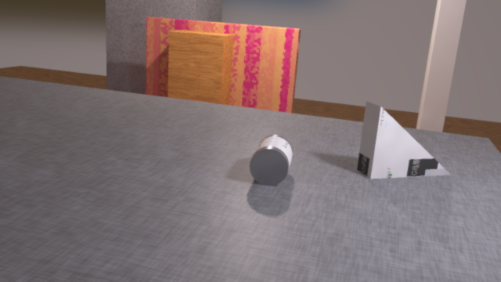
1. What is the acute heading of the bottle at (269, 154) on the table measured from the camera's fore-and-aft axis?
8°
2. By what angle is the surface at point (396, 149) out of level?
90°
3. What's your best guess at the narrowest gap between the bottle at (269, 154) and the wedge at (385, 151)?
5 inches
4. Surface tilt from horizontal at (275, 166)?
90°
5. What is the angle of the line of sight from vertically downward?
75°
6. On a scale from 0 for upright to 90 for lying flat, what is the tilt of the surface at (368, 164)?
0°
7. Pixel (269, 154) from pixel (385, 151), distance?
8 inches
